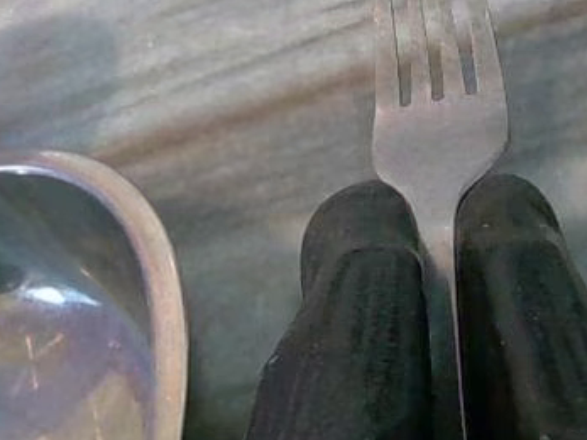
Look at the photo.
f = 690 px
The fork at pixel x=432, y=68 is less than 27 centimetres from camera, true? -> Yes
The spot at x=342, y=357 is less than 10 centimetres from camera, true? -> Yes
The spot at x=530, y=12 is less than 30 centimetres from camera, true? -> Yes
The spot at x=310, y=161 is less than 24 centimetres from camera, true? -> Yes
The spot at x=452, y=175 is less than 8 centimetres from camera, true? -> No
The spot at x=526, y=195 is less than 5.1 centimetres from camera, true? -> No
